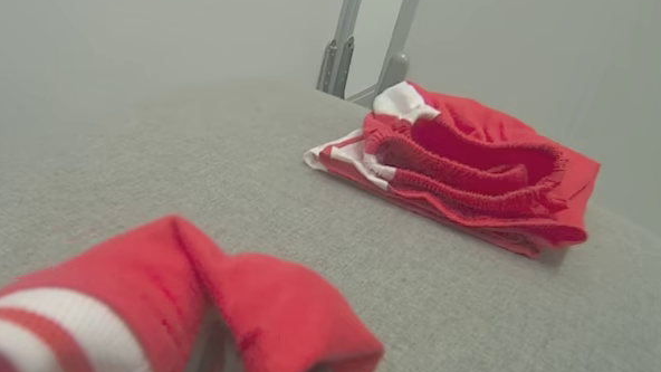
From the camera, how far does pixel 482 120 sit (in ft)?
1.257

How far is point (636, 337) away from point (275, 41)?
87.7 centimetres

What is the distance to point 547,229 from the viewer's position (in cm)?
32.0

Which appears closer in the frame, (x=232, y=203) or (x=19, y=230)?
(x=19, y=230)

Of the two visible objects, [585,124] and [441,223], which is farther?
[585,124]

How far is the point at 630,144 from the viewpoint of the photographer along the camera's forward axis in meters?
0.976

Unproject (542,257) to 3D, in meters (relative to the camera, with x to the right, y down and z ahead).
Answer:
(0.124, 0.043, 0.335)

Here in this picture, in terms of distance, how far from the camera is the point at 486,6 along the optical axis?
105.9 cm

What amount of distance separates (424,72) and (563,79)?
252mm

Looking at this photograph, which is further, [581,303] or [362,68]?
[362,68]

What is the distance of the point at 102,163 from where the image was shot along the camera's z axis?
311 millimetres

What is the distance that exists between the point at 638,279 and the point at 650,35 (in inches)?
28.23

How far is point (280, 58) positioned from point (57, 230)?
891mm

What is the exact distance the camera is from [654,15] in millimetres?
922

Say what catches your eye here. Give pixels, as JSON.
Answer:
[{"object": "cloth", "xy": [245, 287]}]

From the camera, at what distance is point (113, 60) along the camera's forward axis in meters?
0.740

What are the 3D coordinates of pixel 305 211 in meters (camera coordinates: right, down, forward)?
(-0.014, 0.015, 0.306)

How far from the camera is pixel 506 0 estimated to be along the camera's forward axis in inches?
40.90
